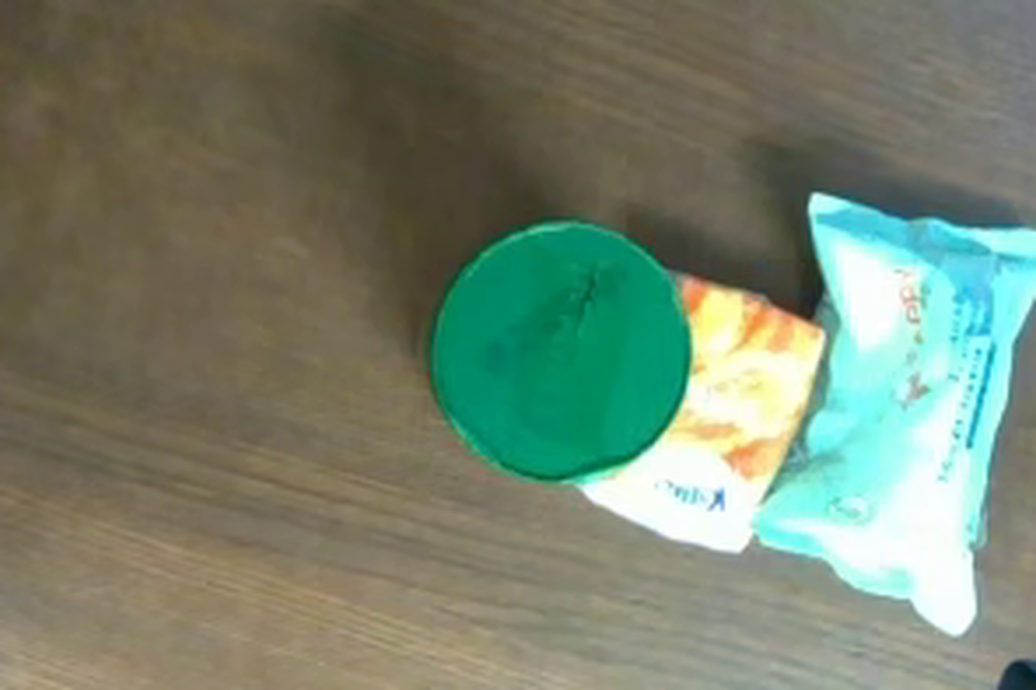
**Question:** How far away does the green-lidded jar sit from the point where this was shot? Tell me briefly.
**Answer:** About 11.3 inches.

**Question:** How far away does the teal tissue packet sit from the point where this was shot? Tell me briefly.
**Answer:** About 13.4 inches.

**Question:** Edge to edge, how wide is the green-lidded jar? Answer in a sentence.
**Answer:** It measures about 2.5 inches.

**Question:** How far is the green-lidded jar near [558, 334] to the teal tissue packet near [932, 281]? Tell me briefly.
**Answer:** Just about 5.2 inches.

